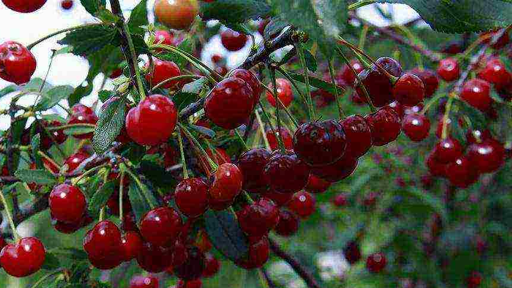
Looking at the cherry at (x=230, y=103), how wide is it? -> The cherry at (x=230, y=103) is approximately 0.020 m in width.
What width must the gripper clear to close on the green leaf at (x=226, y=233)? -> The green leaf at (x=226, y=233) measures 0.015 m across.
Say which is more distant from the camera: the cherry at (x=230, y=103) or the green leaf at (x=226, y=233). -> In this photo, of the cherry at (x=230, y=103) and the green leaf at (x=226, y=233), the more distant one is the green leaf.
